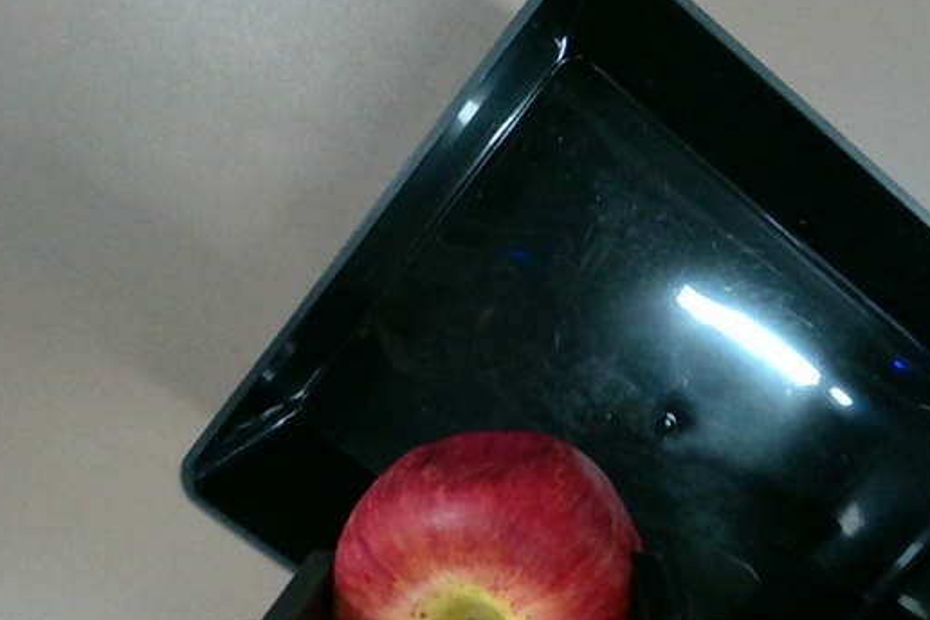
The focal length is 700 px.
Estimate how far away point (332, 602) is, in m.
0.148
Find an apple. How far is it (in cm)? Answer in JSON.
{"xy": [482, 601], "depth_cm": 13.4}
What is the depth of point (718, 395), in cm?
36.8
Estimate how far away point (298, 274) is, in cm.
35.7
